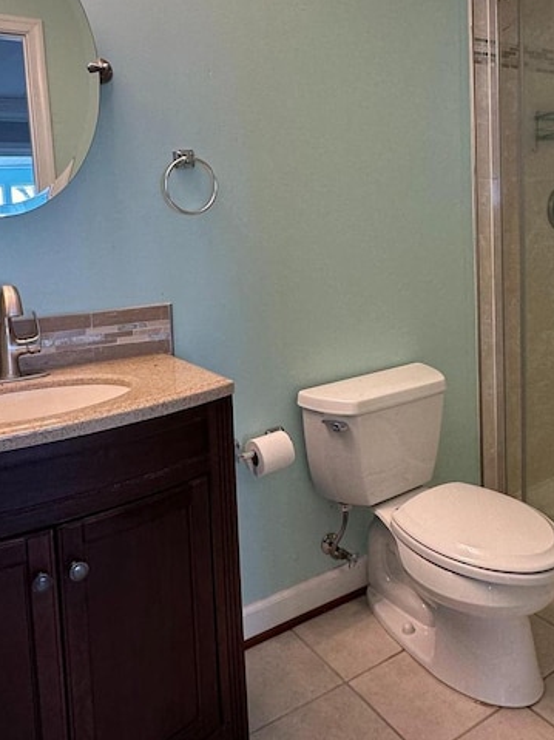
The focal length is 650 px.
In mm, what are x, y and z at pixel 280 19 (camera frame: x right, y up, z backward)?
(6, 1002, -1739)

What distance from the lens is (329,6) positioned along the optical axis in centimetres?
180

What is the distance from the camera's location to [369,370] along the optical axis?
2.12 meters

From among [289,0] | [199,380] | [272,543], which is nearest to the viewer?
[199,380]

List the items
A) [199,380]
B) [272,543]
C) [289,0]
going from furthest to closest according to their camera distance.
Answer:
[272,543] > [289,0] > [199,380]

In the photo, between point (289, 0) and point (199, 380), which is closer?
point (199, 380)

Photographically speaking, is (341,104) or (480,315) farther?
(480,315)

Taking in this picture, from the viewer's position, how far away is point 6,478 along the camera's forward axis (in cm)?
118

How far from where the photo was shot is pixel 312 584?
84.8 inches

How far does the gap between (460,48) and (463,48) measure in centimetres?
2

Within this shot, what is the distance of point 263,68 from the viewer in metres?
1.74

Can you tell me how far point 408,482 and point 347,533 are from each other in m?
0.30

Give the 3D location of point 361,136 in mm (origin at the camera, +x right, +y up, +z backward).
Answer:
(267, 735, -1945)

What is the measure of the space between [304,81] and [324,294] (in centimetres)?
64

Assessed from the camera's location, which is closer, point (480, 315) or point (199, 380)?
point (199, 380)

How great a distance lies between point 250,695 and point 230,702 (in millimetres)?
351

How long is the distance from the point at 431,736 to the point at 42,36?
1908 millimetres

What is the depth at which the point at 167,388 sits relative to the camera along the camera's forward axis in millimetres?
1370

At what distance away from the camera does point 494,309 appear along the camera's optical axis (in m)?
2.38

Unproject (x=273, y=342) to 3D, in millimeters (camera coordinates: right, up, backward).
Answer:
(-5, 89, -1926)

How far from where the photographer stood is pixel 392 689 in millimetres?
1857

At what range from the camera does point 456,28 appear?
2062mm

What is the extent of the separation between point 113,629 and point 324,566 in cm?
96
